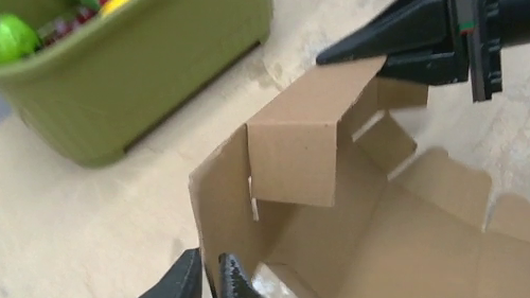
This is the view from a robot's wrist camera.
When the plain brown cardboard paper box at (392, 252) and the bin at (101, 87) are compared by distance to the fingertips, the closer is the plain brown cardboard paper box.
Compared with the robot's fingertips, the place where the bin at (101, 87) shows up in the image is higher.
